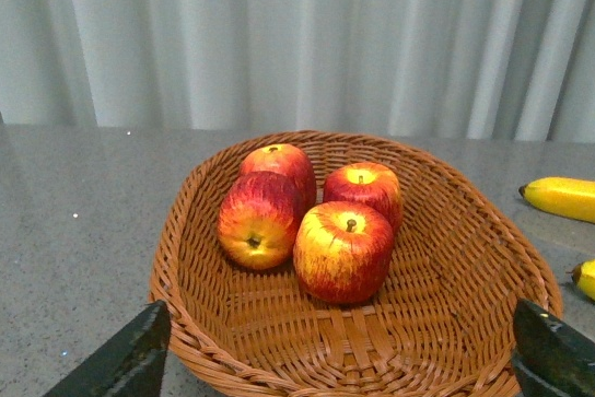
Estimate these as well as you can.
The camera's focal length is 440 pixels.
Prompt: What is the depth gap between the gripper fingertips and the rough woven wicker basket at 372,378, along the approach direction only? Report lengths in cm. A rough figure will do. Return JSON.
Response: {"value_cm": 9}

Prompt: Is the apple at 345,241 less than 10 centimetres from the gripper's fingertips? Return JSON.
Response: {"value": false}

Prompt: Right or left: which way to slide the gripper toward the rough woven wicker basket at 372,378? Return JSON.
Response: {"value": "right"}

